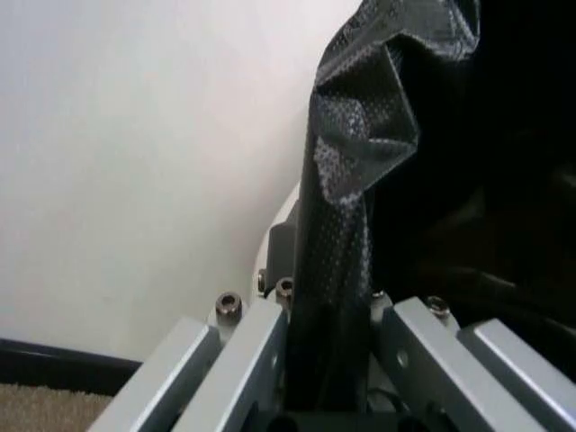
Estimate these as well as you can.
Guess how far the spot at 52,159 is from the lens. Approx. 28.8 centimetres
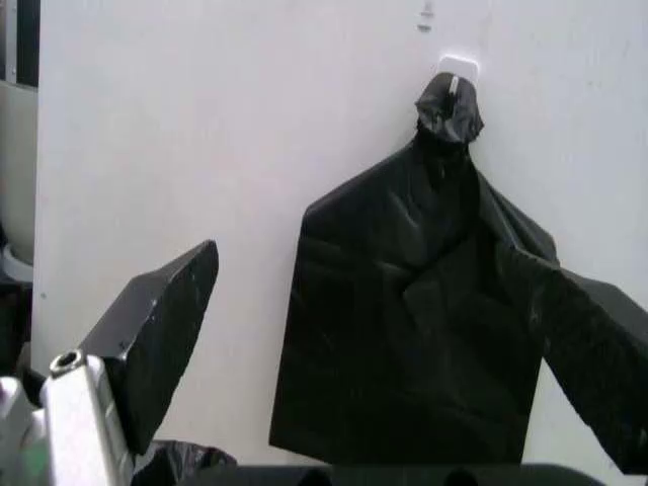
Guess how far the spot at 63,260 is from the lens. Approx. 65.8 centimetres
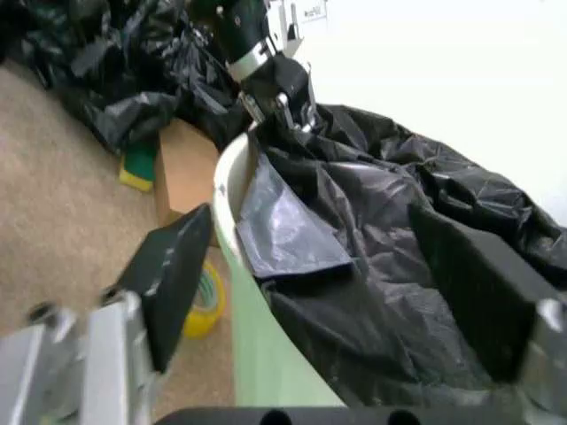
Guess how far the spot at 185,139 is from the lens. Approx. 76.9 centimetres
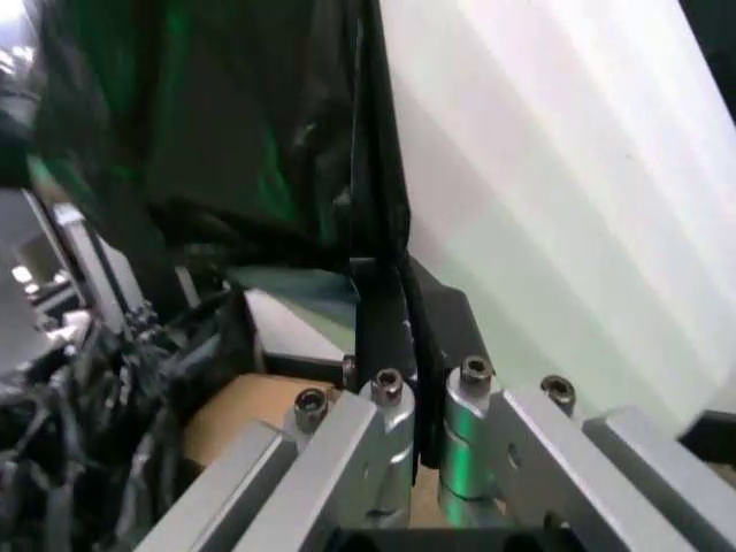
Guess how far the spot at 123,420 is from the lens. Approx. 66.6 centimetres
